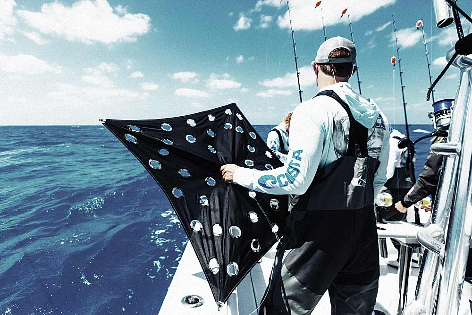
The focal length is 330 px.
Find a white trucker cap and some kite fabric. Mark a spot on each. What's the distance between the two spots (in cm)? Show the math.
White trucker cap: pixel (335, 46), depth ≈ 152.0 cm
Kite fabric: pixel (205, 191), depth ≈ 166.1 cm
Offset in the image plane ≈ 92.9 cm
Depth offset = 166.1 − 152.0 = 14.1 cm
Total distance = √(offset in the image plane² + depth offset²) = √(92.9² + 14.1²) = 94.0 cm
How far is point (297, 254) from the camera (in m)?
1.479
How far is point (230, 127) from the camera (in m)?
1.976
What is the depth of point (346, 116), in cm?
142.6
